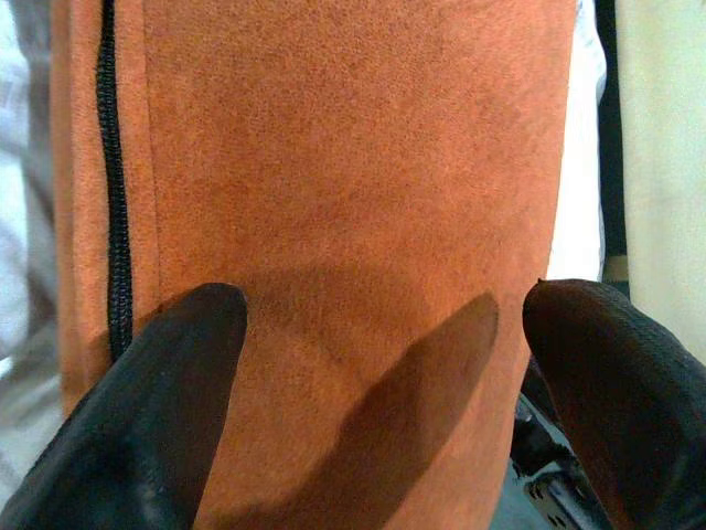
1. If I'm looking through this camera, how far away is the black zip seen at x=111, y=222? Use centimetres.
8.4
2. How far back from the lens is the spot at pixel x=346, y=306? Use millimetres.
111
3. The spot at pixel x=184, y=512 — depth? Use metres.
0.064
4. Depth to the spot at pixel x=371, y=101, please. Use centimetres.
10.6
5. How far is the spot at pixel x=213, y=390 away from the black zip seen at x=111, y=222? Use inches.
1.5
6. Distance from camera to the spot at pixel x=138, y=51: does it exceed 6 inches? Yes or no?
No.
